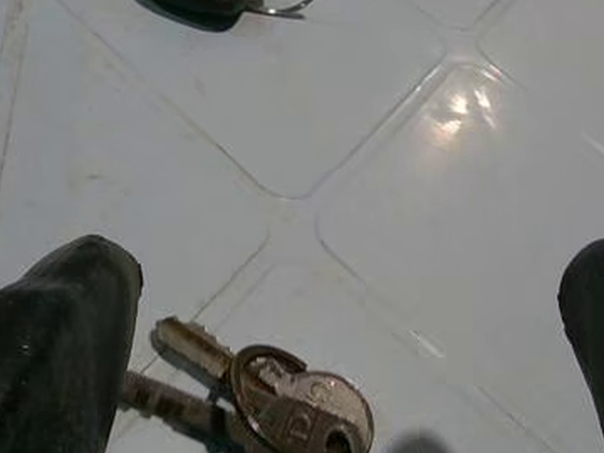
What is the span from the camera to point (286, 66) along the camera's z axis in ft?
0.65

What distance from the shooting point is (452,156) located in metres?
0.20

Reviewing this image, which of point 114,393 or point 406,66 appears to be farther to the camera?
point 406,66

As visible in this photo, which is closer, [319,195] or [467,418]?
[467,418]

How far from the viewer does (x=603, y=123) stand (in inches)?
9.36

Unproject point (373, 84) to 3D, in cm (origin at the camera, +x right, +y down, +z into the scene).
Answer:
(2.1, -4.3, 20.6)

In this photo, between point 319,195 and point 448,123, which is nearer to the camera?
point 319,195

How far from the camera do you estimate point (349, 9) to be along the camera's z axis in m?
0.23

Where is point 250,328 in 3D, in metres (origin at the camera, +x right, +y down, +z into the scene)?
(-0.011, 0.020, 0.138)

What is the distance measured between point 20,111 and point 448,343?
11.0 cm

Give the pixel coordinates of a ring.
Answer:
(270, 420)

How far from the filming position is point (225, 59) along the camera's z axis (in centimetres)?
19.1

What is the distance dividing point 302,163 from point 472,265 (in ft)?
0.17

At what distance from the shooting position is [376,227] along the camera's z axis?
6.63 inches

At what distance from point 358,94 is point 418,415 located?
100 mm

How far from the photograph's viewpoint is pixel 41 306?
75 mm

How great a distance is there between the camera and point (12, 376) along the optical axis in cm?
6.5
